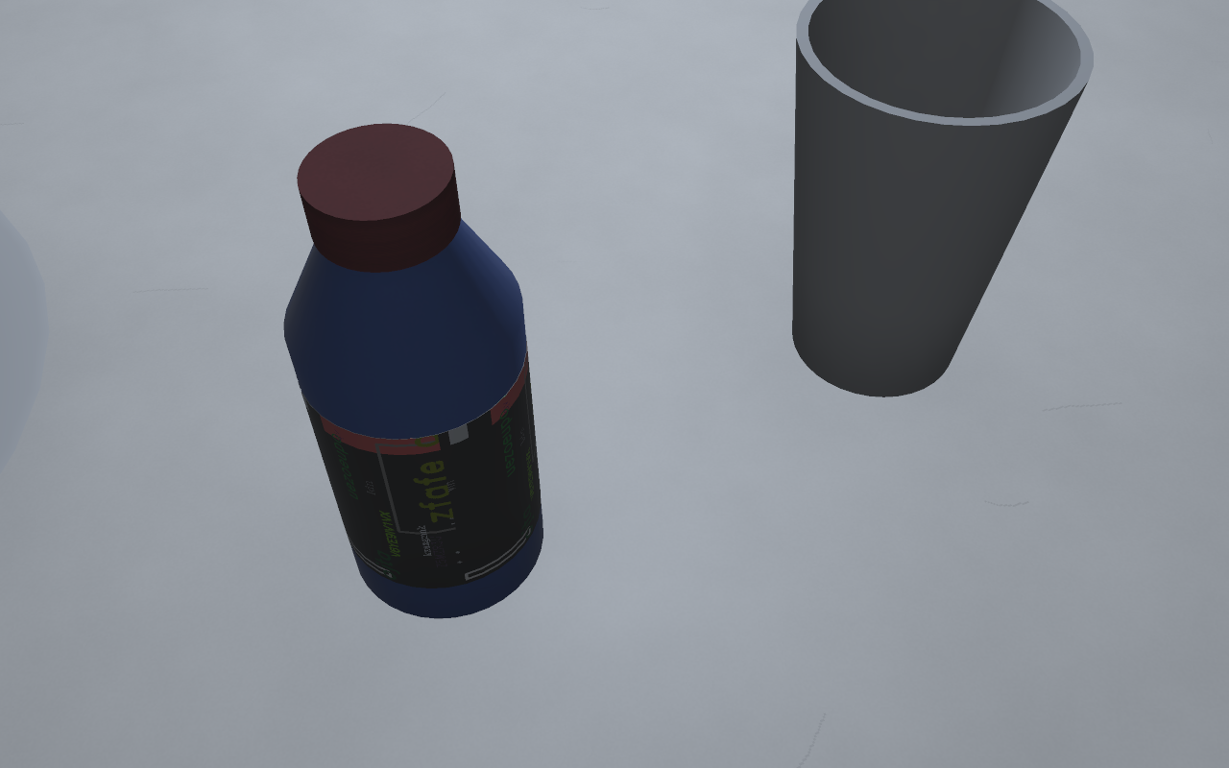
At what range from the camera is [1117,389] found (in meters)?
0.348

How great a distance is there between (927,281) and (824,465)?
6.1cm

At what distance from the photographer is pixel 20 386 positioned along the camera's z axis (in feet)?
1.070

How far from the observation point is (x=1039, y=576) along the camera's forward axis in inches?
11.98

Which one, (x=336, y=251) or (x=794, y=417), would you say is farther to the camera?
(x=794, y=417)

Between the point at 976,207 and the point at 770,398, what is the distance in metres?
0.091

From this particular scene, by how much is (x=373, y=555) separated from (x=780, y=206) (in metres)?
0.201

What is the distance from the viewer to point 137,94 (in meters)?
0.453

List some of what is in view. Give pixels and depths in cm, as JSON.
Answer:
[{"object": "cup", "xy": [914, 179], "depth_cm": 27.4}]

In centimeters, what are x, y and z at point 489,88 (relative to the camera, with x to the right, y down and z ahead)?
(-5.0, -11.8, 45.5)

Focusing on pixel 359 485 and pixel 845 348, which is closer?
pixel 359 485

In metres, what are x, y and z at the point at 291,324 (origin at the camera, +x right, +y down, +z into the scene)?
(-0.068, -0.013, 0.240)

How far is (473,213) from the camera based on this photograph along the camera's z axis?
404 millimetres

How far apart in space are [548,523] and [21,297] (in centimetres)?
18.0

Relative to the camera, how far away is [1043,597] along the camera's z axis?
30.0 centimetres

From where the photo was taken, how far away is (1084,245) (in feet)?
1.284

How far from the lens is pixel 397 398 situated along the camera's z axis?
0.232 metres

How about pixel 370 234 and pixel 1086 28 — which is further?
pixel 1086 28
